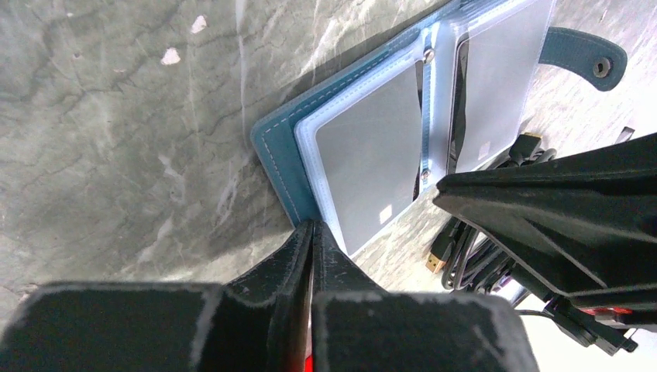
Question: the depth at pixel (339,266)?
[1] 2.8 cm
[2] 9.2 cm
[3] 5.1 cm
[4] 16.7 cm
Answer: [2]

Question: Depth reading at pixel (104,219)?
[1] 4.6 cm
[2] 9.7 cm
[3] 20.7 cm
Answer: [2]

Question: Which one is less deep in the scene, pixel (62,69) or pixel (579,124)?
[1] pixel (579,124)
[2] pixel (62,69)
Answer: [2]

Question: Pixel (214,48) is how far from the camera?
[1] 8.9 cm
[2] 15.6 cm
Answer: [1]

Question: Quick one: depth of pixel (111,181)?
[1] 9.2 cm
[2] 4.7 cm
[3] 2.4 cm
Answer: [1]

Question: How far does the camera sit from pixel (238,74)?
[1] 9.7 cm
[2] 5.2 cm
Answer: [1]

